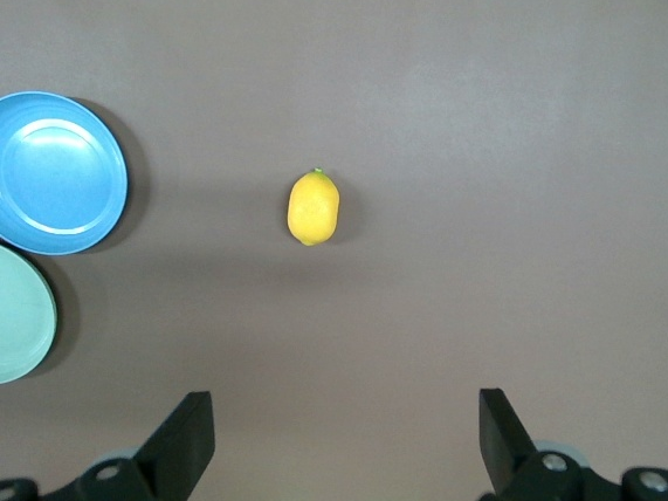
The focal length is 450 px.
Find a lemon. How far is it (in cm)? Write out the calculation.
Location: (316, 199)
Edge pixels: (309, 245), (317, 168)
Size in the image = sqrt((317 - 309)^2 + (245 - 168)^2) = 77 px
Actual size ≈ 9.3 cm
Distance = focal length * actual size / size in the image = 450 * 9.3 / 77 = 54.4 cm
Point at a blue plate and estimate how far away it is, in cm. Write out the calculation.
Location: (63, 171)
Edge pixels: (63, 97), (63, 253)
Size in the image = 253 - 97 = 156 px
Actual size ≈ 19.4 cm
Distance = focal length * actual size / size in the image = 450 * 19.4 / 156 = 56.0 cm
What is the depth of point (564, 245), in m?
0.593
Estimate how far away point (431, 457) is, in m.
0.654
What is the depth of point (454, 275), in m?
0.602
